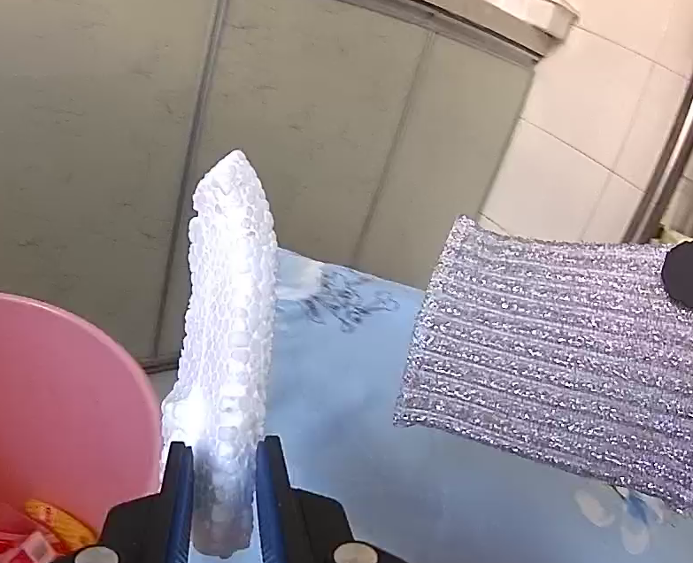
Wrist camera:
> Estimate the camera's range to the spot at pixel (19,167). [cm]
56.4 centimeters
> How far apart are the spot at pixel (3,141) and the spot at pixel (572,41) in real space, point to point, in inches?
43.2 inches
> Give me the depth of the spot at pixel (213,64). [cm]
66.3 centimeters
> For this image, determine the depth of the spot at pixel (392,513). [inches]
11.0 inches
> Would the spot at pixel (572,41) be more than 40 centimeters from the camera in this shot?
Yes
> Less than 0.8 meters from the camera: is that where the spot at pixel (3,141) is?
Yes
